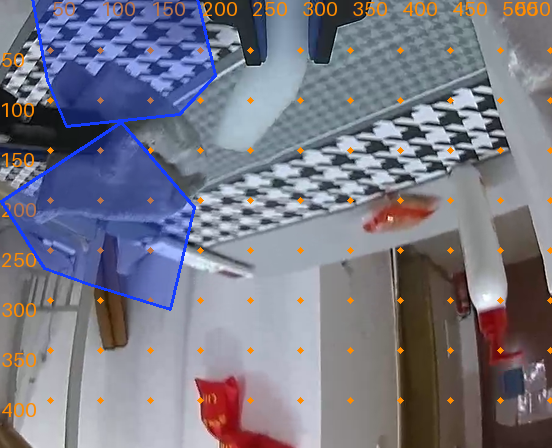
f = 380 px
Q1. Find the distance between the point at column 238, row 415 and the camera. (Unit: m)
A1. 1.47

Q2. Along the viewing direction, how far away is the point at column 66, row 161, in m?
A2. 0.14

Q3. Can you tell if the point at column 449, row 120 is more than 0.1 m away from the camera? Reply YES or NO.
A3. YES.

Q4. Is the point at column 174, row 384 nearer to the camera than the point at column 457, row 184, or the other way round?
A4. point at column 457, row 184

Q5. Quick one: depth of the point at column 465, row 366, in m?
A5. 3.21

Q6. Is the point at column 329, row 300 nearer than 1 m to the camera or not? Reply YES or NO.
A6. NO.

